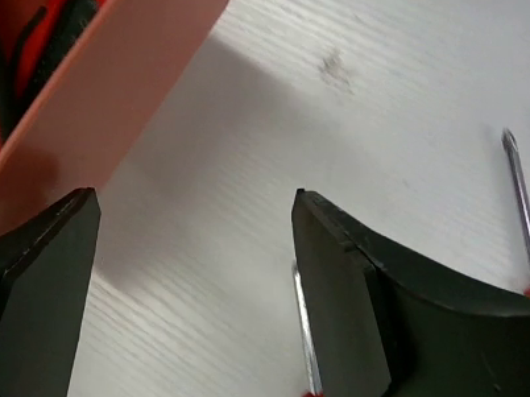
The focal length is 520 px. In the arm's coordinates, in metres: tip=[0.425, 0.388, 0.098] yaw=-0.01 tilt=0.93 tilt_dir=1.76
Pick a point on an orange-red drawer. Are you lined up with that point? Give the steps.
Orange-red drawer: pixel (106, 91)
Going straight down, the gripper lands at: (251, 183)
Error right in the picture ≈ -0.025 m
Error up in the picture ≈ 0.032 m
Picture right, in the arm's axes = (cos(yaw), sin(yaw)) = (cos(-0.01), sin(-0.01)) = (1.000, -0.010)
Picture up, in the arm's axes = (-sin(yaw), cos(yaw)) = (0.010, 1.000)
Move = error right × picture right + error up × picture up = -0.025 × (1.000, -0.010) + 0.032 × (0.010, 1.000) = (-0.025, 0.032) m
Target = tip + move = (0.425, 0.388) + (-0.025, 0.032) = (0.400, 0.420) m
Length of the move = √((-0.025)² + 0.032²) = 0.041 m
Lined up (within 0.02 m)? 0.041 ≥ 0.02, so no
